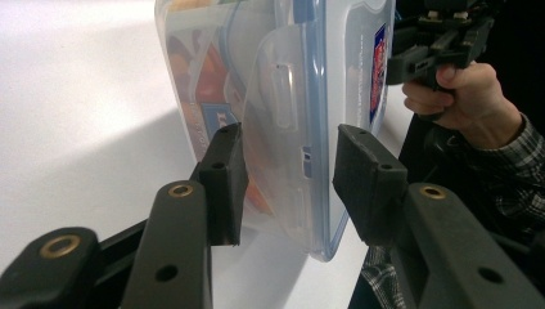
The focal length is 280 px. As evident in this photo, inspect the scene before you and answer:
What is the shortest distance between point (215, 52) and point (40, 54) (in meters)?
0.10

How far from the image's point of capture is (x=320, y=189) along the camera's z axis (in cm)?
12.2

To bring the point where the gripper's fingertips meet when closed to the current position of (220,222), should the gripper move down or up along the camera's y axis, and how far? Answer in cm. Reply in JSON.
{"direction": "down", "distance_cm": 2.5}

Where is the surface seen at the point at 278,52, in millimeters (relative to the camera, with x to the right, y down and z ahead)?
(2, -36, 99)

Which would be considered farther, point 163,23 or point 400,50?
point 400,50

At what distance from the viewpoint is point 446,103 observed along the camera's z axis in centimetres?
29.5

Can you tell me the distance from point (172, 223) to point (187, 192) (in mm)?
13

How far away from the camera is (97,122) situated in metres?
0.14

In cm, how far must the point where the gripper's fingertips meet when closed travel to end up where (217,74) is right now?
4.2

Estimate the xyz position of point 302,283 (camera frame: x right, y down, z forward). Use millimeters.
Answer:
(18, 78, 168)

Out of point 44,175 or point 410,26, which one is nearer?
point 44,175

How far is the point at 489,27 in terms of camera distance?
0.26 metres

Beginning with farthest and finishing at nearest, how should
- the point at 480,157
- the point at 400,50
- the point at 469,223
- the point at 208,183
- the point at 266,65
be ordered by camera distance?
1. the point at 480,157
2. the point at 400,50
3. the point at 266,65
4. the point at 208,183
5. the point at 469,223

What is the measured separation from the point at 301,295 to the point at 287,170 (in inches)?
3.37

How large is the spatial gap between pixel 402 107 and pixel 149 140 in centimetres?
42.6

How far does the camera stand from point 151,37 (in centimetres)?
19.1

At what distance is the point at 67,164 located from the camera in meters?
0.12

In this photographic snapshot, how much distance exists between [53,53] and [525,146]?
426mm

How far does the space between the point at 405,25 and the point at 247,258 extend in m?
0.28

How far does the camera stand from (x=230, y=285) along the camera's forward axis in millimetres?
141

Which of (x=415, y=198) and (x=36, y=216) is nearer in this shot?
(x=415, y=198)

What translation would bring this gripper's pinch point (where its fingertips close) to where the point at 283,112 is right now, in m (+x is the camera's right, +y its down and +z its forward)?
(-0.001, -0.012, 0.001)

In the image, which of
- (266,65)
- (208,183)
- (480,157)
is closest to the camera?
(208,183)

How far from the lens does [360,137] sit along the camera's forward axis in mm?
100

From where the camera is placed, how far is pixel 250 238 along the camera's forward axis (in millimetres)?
161

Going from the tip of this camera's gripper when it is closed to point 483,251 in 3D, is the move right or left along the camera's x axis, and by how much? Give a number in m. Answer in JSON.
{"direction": "right", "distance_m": 0.036}

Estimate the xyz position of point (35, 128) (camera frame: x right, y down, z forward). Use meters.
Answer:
(-0.104, -0.012, 0.121)
